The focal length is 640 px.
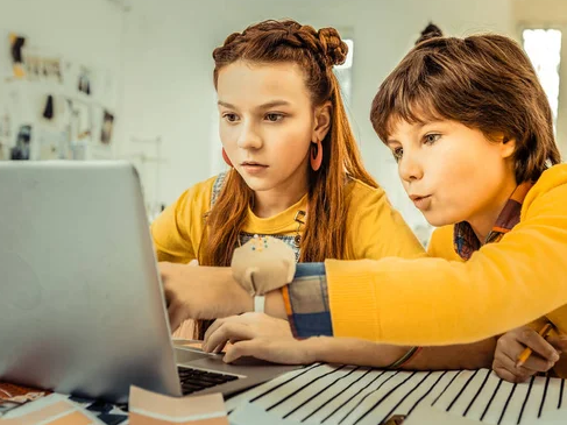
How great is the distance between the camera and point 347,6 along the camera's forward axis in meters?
2.94

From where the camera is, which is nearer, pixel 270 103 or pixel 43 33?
pixel 270 103

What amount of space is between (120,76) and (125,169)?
2.69m

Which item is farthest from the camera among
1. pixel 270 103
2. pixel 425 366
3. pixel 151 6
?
pixel 151 6

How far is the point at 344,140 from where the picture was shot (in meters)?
1.18

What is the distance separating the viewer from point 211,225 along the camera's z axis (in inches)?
48.0

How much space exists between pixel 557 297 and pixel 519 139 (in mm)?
343

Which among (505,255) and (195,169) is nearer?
(505,255)

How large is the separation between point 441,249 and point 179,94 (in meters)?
2.24

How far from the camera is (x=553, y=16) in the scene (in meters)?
2.89

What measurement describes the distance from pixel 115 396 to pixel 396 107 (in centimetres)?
54

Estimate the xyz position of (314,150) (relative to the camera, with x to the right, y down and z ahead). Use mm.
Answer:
(58, -114, 1171)

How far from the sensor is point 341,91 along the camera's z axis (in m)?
1.22

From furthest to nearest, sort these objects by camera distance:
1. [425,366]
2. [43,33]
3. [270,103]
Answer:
[43,33] → [270,103] → [425,366]

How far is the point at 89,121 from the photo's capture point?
2.85 meters

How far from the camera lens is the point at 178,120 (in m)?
3.12

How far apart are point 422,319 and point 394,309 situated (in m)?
0.03

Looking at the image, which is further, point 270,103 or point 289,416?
point 270,103

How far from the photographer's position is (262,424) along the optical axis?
53cm

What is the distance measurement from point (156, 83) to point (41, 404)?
2684mm

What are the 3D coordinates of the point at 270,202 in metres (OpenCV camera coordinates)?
(-0.02, -0.02, 1.21)

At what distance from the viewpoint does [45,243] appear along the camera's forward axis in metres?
0.54

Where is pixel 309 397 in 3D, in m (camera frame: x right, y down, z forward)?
(0.02, 0.18, 0.61)
